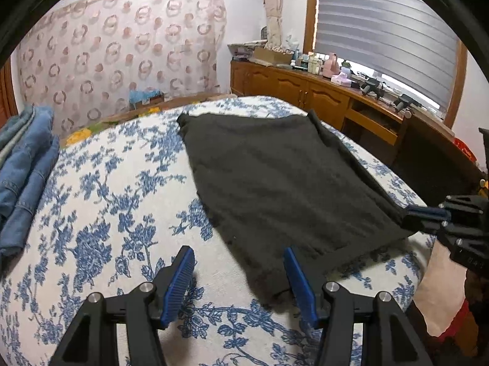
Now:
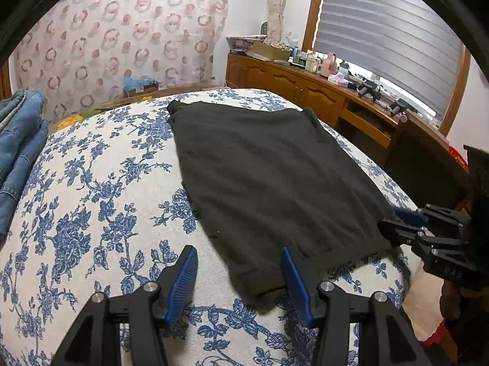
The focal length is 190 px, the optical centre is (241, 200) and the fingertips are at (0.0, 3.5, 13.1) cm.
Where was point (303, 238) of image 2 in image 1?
[314, 239]
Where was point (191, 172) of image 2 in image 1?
[205, 182]
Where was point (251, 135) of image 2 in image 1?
[260, 143]
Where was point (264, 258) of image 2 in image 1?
[277, 261]
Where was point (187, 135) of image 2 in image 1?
[199, 147]
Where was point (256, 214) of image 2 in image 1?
[268, 219]
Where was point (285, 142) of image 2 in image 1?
[293, 148]
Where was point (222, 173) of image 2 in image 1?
[234, 182]
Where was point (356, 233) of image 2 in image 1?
[365, 232]
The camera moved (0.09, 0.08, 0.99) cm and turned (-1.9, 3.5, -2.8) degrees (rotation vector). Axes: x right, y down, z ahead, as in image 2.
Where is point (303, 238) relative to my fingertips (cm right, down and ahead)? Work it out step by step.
Match in image 1: (314, 239)
Lens distortion: small
Without the rotation = (314, 239) rotated by (1.9, -3.5, 2.8) degrees = (299, 235)
Parallax in x = 299 − 303 = -4 px, too small to triangulate
Estimated depth ≈ 13.8 cm
Right of the camera ≈ 4.8 cm
Down from the camera ≈ 2.9 cm
Offset = (right, down, depth) − fingertips = (4.8, 2.9, 13.8) − (0.0, 3.5, 13.1) = (4.8, -0.6, 0.7) cm
Between the fingers? maybe
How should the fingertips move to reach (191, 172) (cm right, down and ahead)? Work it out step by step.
Match in image 1: (205, 182)
Lens distortion: small
Without the rotation = (205, 182) rotated by (1.9, -3.5, 2.8) degrees = (194, 173)
Parallax in x = 194 − 191 = 3 px, too small to triangulate
Estimated depth ≈ 17.1 cm
Right of the camera = (x − centre x) × depth / focal length = (191 − 241) × 17.1 / 190 = -4.5 cm
Down from the camera = (y − centre y) × depth / focal length = (172 − 200) × 17.1 / 190 = -2.5 cm
Offset = (right, down, depth) − fingertips = (-4.5, -2.5, 17.1) − (0.0, 3.5, 13.1) = (-4.5, -6.0, 4.0) cm
Between the fingers? no
